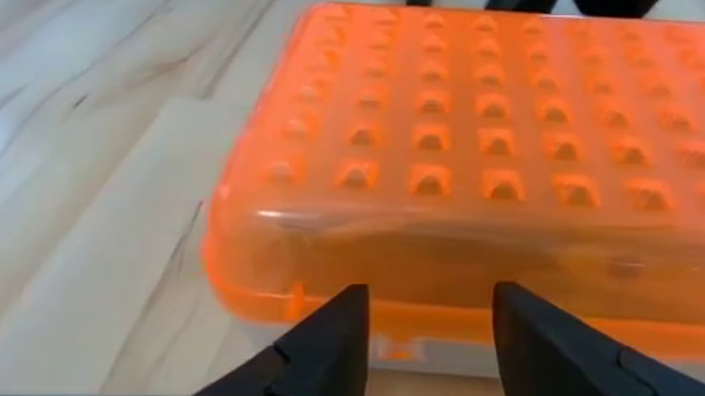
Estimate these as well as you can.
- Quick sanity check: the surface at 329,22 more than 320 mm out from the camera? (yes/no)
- no
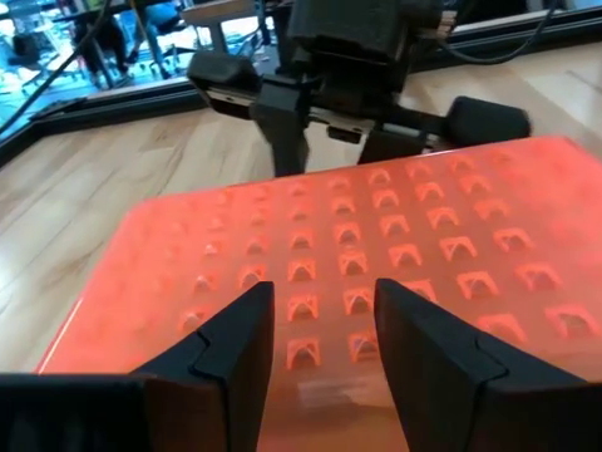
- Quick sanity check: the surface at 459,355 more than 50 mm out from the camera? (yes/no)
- yes
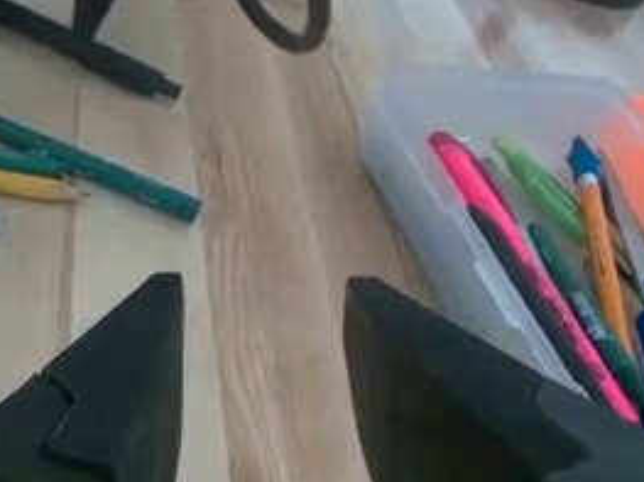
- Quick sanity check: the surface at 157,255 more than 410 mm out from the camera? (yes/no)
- no
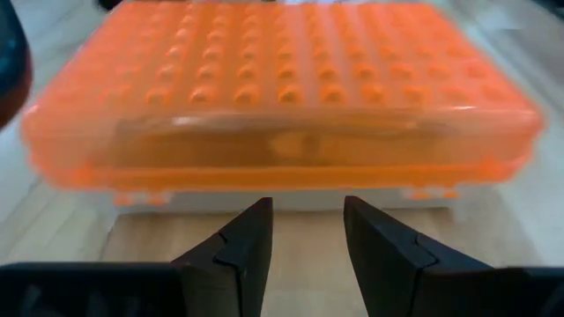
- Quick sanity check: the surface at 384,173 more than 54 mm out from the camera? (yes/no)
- yes
